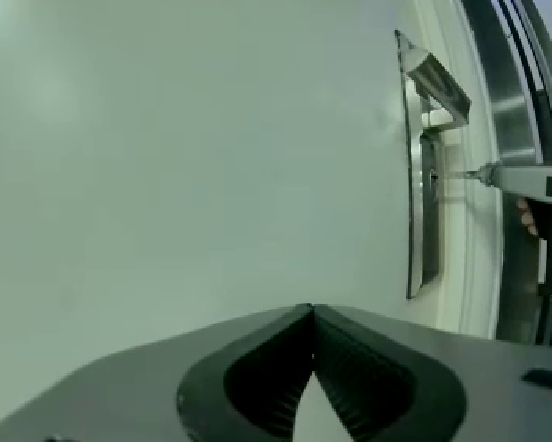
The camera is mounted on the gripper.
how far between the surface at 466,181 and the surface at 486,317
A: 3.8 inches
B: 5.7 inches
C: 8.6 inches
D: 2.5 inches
C
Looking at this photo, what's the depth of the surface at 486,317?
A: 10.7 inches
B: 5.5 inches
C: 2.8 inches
A
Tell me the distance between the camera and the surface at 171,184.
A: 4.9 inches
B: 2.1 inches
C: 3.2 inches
A
